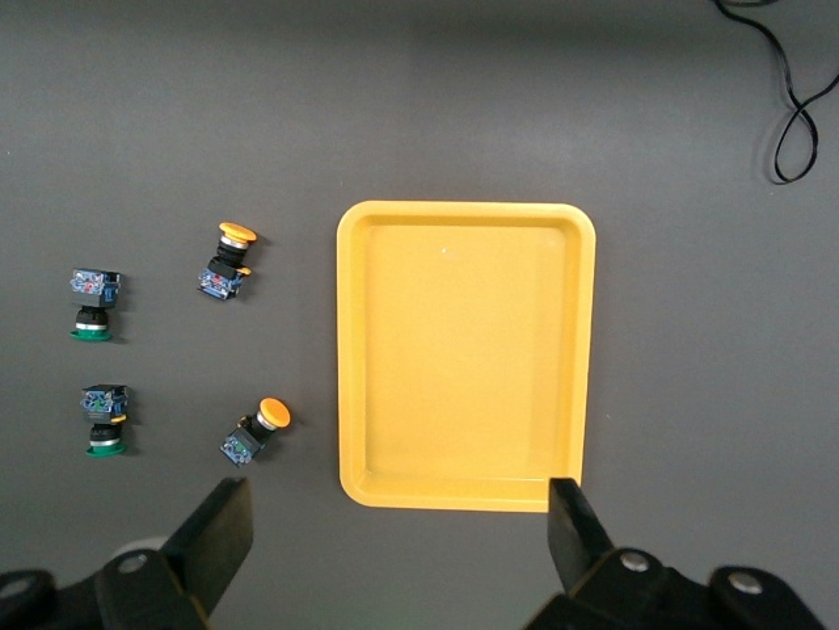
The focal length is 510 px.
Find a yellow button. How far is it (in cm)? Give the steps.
Position in the image: (275, 412)
Edge pixels: (262, 399), (287, 425)
Size in pixels = sqrt((287 - 262)^2 + (425 - 399)^2) = 36 px
Actual size ≈ 4.0 cm
Distance from the camera = focal length * actual size / size in pixels = 510 * 4.0 / 36 = 56.7 cm
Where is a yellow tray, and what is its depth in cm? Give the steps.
Position in the image: (464, 298)
Edge pixels: (460, 508), (466, 203)
Size in pixels = sqrt((466 - 460)^2 + (508 - 203)^2) = 305 px
Actual size ≈ 33.3 cm
Distance from the camera = focal length * actual size / size in pixels = 510 * 33.3 / 305 = 55.7 cm
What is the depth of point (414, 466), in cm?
58.6
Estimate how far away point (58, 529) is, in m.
0.624
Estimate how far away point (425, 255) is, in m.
0.552
